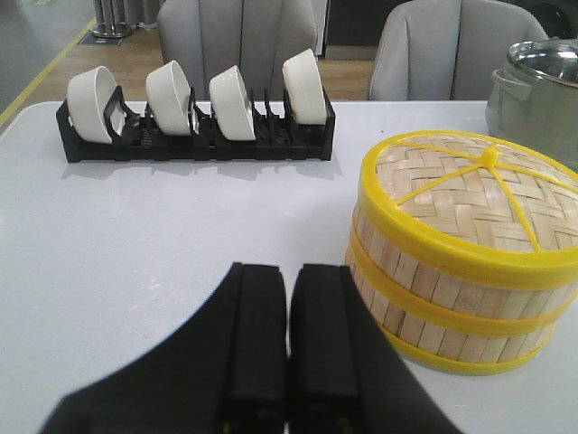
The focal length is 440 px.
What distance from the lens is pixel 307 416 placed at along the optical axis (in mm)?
74

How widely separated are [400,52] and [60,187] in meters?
0.765

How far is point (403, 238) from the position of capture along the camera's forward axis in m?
0.366

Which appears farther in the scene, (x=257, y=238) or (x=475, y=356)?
(x=257, y=238)

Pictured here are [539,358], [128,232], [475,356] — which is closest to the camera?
[475,356]

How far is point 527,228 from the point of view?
1.163ft

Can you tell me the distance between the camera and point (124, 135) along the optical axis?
0.683m

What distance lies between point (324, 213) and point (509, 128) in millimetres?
373

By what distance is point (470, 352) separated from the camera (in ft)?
1.297

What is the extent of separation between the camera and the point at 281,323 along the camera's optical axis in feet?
0.291

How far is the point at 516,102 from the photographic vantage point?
2.349 feet

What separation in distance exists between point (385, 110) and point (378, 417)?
0.855m

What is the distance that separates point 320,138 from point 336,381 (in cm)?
64.5

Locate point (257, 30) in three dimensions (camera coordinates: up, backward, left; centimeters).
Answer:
(53.8, -143.6, 10.3)

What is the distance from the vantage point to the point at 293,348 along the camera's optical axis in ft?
0.284

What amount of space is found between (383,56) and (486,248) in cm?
75.5

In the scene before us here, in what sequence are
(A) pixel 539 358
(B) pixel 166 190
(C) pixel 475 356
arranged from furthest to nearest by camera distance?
(B) pixel 166 190
(A) pixel 539 358
(C) pixel 475 356

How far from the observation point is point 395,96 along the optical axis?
1008 millimetres

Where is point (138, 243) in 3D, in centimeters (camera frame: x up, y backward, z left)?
(-5.6, -53.0, 18.0)

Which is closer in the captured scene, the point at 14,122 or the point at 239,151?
the point at 239,151

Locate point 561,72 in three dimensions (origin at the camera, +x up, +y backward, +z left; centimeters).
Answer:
(20.7, -74.4, -45.3)

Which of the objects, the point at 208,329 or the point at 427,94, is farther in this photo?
the point at 427,94

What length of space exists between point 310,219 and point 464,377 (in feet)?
0.856
